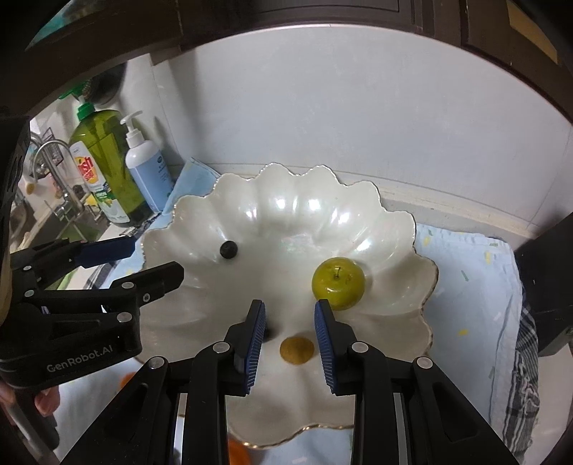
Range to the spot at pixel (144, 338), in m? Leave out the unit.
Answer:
0.144
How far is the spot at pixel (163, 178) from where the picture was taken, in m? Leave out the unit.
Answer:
0.301
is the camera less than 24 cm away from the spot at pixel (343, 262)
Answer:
yes
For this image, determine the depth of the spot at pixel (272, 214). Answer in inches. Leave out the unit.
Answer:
10.9
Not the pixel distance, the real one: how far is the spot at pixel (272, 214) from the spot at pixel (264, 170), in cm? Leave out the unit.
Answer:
5.7
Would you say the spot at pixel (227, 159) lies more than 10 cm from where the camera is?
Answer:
yes
